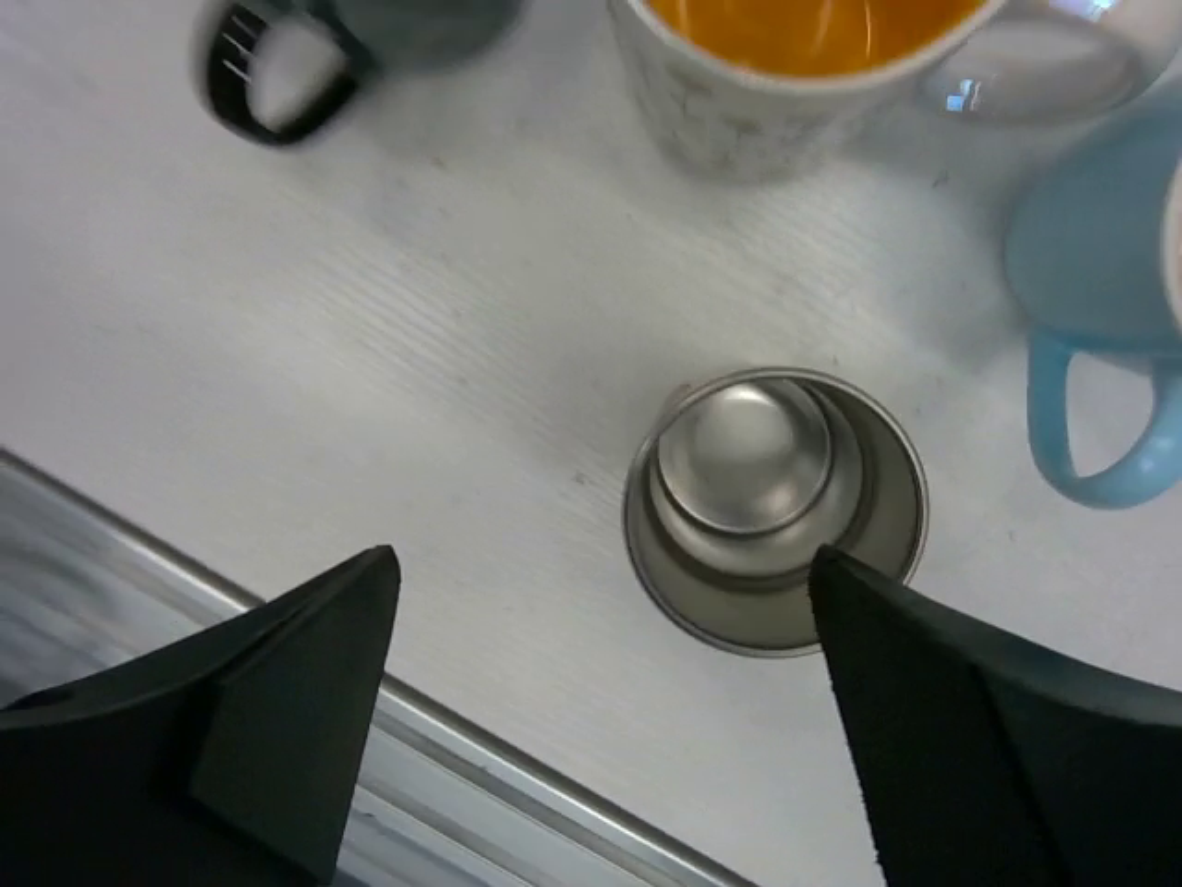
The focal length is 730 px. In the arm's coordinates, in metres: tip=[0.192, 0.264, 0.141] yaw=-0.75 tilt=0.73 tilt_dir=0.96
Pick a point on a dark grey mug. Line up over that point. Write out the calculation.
Dark grey mug: pixel (383, 36)
Spot straight below the gripper: (644, 449)
Error right in the picture ~ -0.070 m
Error up in the picture ~ 0.125 m
Picture right, in the arm's axes = (cos(yaw), sin(yaw)) = (cos(-0.75), sin(-0.75)) = (0.732, -0.682)
Picture up, in the arm's axes = (-sin(yaw), cos(yaw)) = (0.682, 0.732)
Move = error right * picture right + error up * picture up = -0.070 * (0.732, -0.682) + 0.125 * (0.682, 0.732) = (0.034, 0.139) m
Goal = tip + move = (0.192, 0.264) + (0.034, 0.139) = (0.226, 0.403) m
Distance to move = sqrt(0.034**2 + 0.139**2) = 0.143 m
Lined up to begin with (within 0.02 m)? 0.143 >= 0.02, so no
